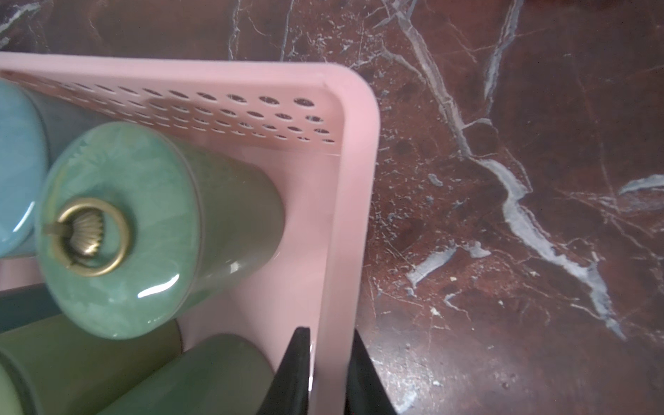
What's nearer the camera in this picture, point (330, 317) or point (463, 198)?
Answer:
Point (330, 317)
Who's closer to the camera, point (273, 102) or point (434, 381)?
Answer:
Point (273, 102)
Say the depth of point (42, 117). (Unit: inches)
Answer:
4.0 in
Could you estimate how far point (339, 33) is from the camera in inches?
Answer:
6.5 in
How far does point (187, 263) lie from the point of view of this shot in inches?
Answer:
3.5 in
